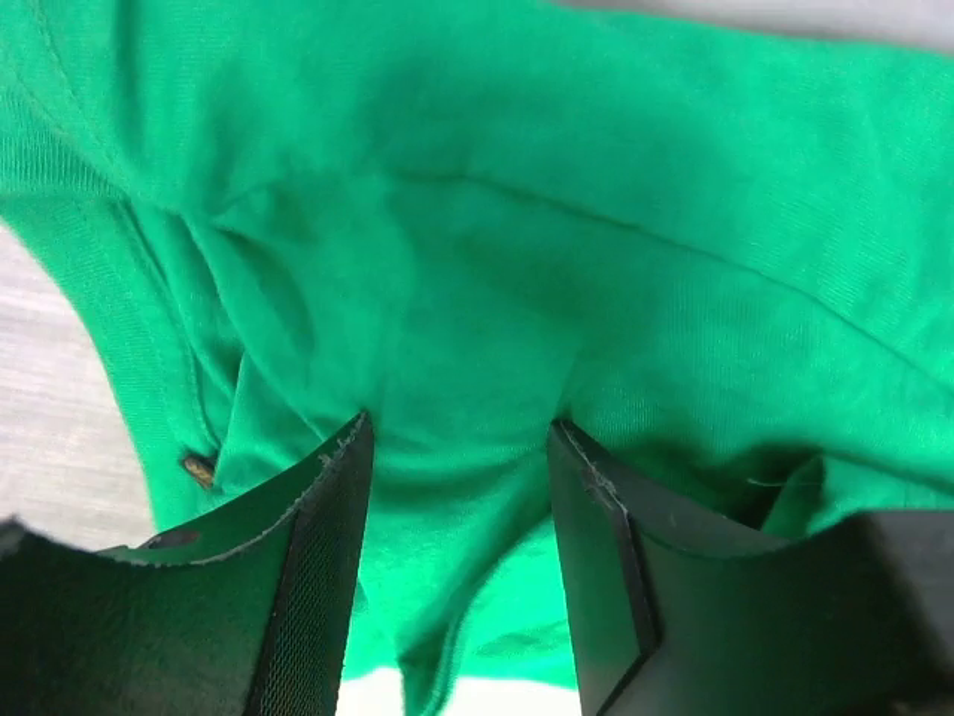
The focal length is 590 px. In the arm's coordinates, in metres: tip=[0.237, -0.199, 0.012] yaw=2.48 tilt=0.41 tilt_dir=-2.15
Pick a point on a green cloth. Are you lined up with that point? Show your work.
Green cloth: at (471, 223)
Spot straight below the gripper: (465, 432)
Offset right in the image ~ 0.002 m
Offset up in the image ~ 0.053 m
Image right, in the arm's axes = (cos(yaw), sin(yaw)) = (cos(2.48), sin(2.48)) = (-0.789, 0.614)
Image up, in the arm's axes = (-sin(yaw), cos(yaw)) = (-0.614, -0.789)
Move = offset right * image right + offset up * image up = 0.002 * (-0.789, 0.614) + 0.053 * (-0.614, -0.789) = (-0.034, -0.041) m
Goal = tip + move = (0.237, -0.199) + (-0.034, -0.041) = (0.203, -0.240) m
Length of the move = sqrt((-0.034)**2 + (-0.041)**2) = 0.053 m
Lined up (within 0.02 m)? 0.053 >= 0.02, so no
